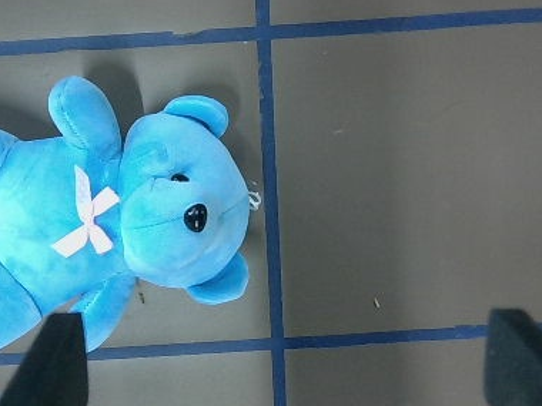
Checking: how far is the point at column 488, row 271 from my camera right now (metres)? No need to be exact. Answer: The point at column 488, row 271 sits about 0.50 metres away.
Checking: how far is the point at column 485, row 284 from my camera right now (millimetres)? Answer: Roughly 501 millimetres.
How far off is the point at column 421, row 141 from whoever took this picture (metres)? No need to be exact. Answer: I'd estimate 0.48 metres.
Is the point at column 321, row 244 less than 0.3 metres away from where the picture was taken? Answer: no
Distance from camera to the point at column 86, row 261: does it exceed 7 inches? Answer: yes
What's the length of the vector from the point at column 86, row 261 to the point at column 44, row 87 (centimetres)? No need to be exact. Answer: About 13 centimetres, straight-line.
